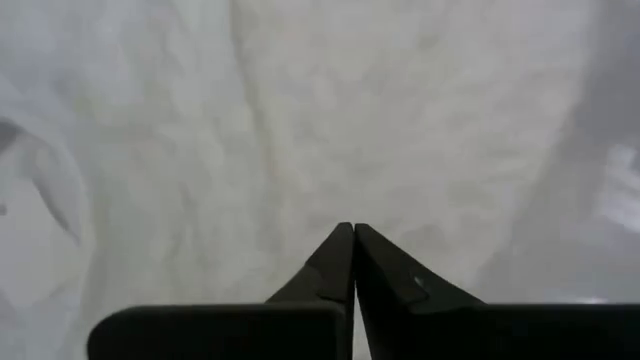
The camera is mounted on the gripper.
**Say which is nearer to the lens: point (592,46) or point (145,82).**
point (145,82)

**distance camera point (337,201)
I need it in centimeters.**
18.0cm

**Note to self: check how much farther point (399,79) is from the camera than point (166,165). I need it in centimeters.**
2.7cm

**Estimate the distance between the camera and point (591,201). I need it in centimeters.**
20.8cm

